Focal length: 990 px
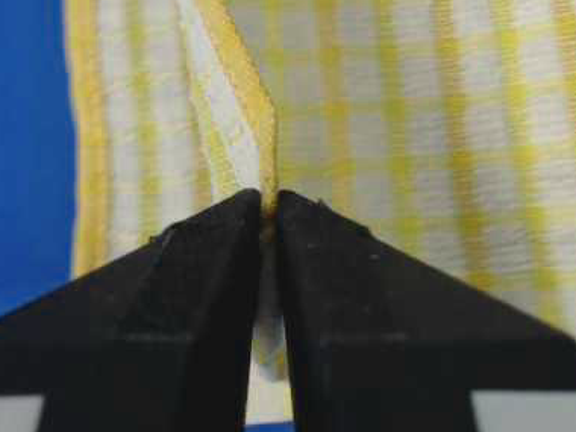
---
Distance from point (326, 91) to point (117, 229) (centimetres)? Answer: The segment joining point (117, 229) and point (326, 91) has a length of 5.7 centimetres.
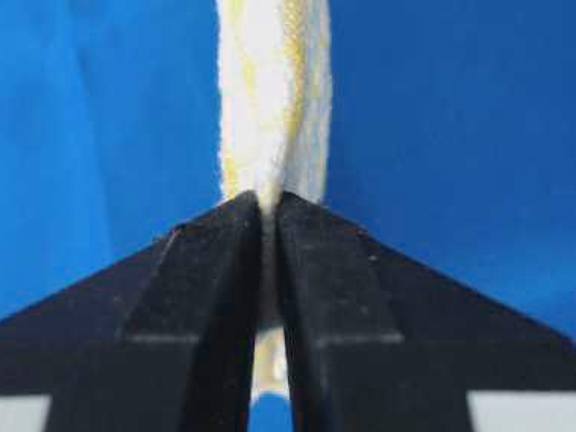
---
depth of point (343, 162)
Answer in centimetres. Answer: The camera sees point (343, 162) at a depth of 30.7 centimetres.
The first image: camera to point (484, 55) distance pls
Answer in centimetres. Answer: From the lens, point (484, 55) is about 21.8 centimetres away.
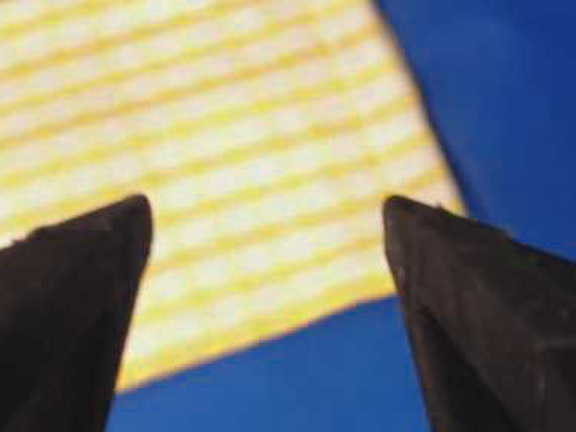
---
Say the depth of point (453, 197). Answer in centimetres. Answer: In camera coordinates, point (453, 197) has a depth of 30.2 centimetres.
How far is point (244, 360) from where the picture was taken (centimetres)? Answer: The distance between the camera and point (244, 360) comes out to 28.9 centimetres.
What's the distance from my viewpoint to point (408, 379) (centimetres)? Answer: Along the camera's viewing axis, point (408, 379) is 28.9 centimetres out.
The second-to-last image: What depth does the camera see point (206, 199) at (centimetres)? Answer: In camera coordinates, point (206, 199) has a depth of 31.0 centimetres.
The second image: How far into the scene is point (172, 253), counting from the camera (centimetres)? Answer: The z-distance from the camera to point (172, 253) is 11.9 centimetres.
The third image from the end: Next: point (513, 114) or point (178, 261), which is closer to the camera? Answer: Of the two, point (513, 114) and point (178, 261), the one nearest the camera is point (178, 261).
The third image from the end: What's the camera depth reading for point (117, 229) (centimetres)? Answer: Seen from the camera, point (117, 229) lies at a depth of 22.5 centimetres.
